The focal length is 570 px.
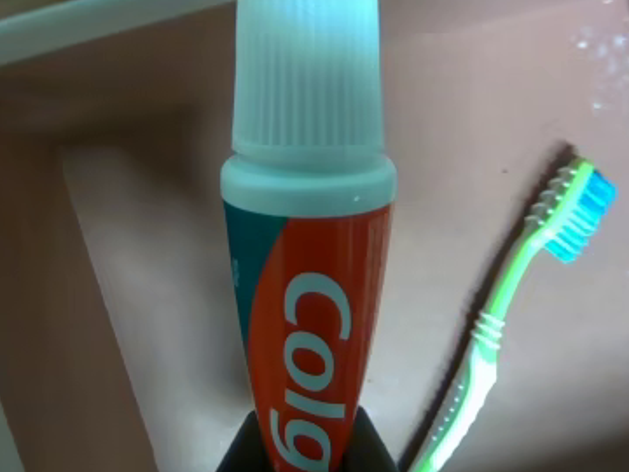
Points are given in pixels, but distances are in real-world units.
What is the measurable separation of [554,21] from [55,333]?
17.0cm

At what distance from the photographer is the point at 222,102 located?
0.550ft

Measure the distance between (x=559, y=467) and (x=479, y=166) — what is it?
10.6 cm

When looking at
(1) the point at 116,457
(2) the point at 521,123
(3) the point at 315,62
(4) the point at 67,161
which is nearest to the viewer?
(3) the point at 315,62

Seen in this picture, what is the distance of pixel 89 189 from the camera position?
164mm

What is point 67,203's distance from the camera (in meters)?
0.159

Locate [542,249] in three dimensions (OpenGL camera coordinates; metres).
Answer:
(0.074, -0.004, -0.186)

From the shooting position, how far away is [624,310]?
0.633ft

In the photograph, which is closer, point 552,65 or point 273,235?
point 273,235

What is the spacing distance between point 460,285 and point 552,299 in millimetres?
32

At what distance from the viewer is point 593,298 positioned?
19.1 cm

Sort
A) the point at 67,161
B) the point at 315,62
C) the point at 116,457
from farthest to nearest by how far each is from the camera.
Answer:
the point at 67,161 > the point at 116,457 > the point at 315,62

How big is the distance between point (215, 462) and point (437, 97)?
0.133 meters

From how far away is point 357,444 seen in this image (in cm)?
7.8

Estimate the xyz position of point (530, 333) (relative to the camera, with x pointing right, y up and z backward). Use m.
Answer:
(0.071, -0.032, -0.189)

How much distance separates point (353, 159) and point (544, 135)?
14.0 cm

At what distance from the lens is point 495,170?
0.182m

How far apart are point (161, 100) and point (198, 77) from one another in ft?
0.065

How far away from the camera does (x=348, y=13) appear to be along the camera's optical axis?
0.210 feet

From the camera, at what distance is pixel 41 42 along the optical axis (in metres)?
0.084

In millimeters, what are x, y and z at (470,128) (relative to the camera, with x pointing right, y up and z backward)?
(49, 34, -180)

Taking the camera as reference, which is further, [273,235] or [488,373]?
[488,373]

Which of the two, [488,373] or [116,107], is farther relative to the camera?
[488,373]
